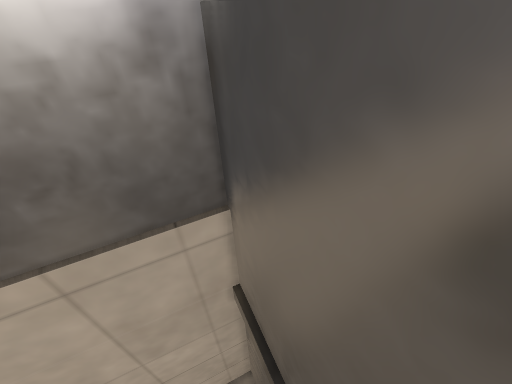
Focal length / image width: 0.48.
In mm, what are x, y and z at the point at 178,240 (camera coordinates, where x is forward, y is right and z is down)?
(686, -208, 130)

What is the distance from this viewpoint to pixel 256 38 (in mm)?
275

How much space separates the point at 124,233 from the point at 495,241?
0.664 m

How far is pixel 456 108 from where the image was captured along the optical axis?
0.120 meters

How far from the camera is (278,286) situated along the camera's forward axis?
49.1cm

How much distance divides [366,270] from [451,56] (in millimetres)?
167

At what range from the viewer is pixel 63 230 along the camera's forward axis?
54.6 cm

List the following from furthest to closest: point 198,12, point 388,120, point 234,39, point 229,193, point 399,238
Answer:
point 229,193 > point 198,12 > point 234,39 > point 399,238 > point 388,120

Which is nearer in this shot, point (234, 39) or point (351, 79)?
point (351, 79)

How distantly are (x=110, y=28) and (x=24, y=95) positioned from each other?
164mm

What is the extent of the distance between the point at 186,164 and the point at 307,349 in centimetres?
43.7

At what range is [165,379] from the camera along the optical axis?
1.224 m

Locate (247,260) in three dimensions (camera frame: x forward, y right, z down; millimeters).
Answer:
(694, -23, 186)

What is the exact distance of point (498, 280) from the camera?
0.126 m

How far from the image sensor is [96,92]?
1.381ft

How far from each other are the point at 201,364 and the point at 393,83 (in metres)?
1.538

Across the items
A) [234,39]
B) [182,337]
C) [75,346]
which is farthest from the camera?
[182,337]

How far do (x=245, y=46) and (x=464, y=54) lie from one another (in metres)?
0.248

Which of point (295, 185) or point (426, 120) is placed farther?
point (295, 185)

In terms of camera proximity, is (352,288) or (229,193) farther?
(229,193)

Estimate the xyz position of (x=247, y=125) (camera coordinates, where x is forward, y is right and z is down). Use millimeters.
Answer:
(380, -13, -99)

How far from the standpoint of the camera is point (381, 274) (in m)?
0.205

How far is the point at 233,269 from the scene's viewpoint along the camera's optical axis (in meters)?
0.891
